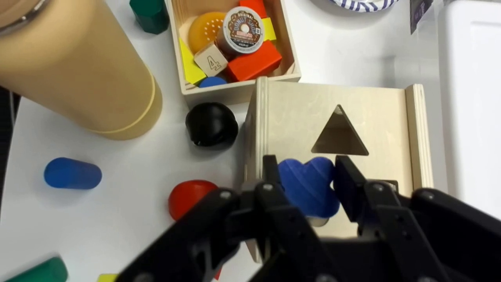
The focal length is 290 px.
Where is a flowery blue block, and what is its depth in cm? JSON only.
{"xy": [307, 188], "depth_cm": 16.7}
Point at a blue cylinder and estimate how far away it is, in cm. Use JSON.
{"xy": [72, 172], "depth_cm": 27.4}
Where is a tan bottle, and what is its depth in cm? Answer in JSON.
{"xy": [98, 78], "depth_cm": 20.6}
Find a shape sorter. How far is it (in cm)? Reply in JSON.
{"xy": [293, 117], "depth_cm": 23.1}
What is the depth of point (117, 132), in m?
0.31
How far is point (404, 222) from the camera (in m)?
0.10
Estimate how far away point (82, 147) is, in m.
0.34
